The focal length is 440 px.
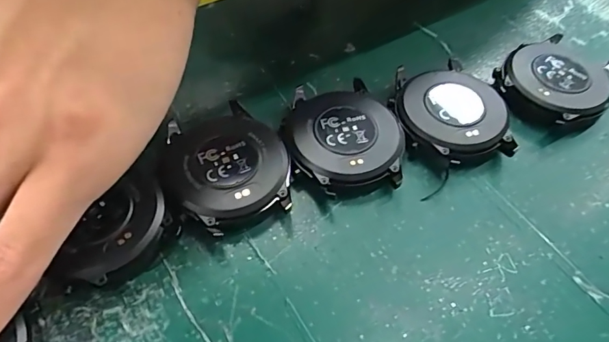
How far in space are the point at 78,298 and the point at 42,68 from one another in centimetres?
7.1

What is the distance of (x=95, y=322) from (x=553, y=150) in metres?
0.18

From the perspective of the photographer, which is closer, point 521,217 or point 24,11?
point 24,11

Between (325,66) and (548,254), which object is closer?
(548,254)

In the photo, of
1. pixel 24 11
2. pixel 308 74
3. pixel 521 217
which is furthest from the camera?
pixel 308 74

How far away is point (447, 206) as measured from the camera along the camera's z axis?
162 mm

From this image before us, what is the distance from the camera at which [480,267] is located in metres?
0.15

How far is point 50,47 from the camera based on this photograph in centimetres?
11.3

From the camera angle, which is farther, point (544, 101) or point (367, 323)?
point (544, 101)

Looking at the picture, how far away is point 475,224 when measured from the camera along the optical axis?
0.518ft

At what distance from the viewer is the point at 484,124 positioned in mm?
172

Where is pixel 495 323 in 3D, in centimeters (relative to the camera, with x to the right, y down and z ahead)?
(5.9, 4.7, 13.8)

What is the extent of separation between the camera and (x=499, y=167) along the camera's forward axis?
175 mm

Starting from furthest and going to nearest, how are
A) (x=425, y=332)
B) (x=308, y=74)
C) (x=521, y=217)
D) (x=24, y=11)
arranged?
(x=308, y=74), (x=521, y=217), (x=425, y=332), (x=24, y=11)

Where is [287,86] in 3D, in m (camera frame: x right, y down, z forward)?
(-0.007, -0.037, 0.194)

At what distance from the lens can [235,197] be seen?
0.497 ft

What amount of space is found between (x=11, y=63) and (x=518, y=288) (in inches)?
6.36

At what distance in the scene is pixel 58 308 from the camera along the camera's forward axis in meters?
0.14

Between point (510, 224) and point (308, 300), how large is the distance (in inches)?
3.04

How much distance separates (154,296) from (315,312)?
0.167ft

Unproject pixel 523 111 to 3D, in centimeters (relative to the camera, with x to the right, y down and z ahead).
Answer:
(9.1, -2.5, 18.4)

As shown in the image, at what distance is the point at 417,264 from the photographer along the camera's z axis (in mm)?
149
